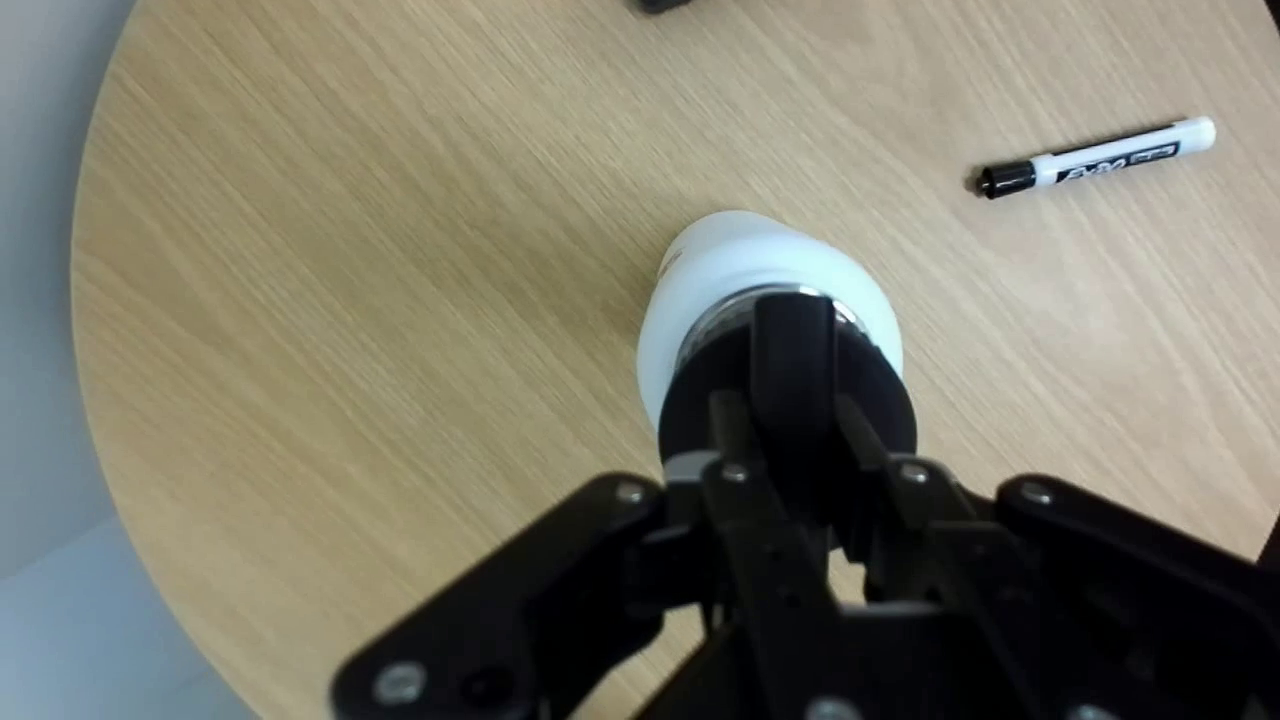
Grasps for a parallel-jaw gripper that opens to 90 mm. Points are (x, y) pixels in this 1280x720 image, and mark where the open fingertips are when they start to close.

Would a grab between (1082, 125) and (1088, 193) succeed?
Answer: Yes

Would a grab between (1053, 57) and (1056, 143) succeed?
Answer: No

